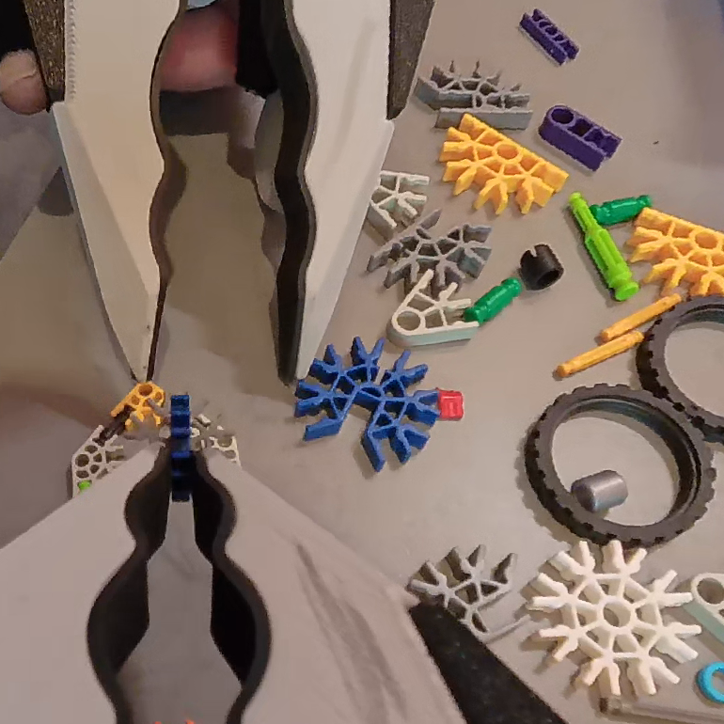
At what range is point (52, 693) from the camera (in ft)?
0.23

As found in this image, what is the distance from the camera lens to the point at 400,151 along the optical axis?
269mm

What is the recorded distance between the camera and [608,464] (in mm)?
218

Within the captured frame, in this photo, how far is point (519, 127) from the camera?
0.923ft

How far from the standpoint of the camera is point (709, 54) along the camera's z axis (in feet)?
1.03

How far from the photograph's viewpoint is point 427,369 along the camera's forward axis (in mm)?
218

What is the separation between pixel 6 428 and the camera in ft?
0.63

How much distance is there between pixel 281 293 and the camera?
0.675 feet

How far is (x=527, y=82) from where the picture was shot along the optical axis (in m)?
0.29
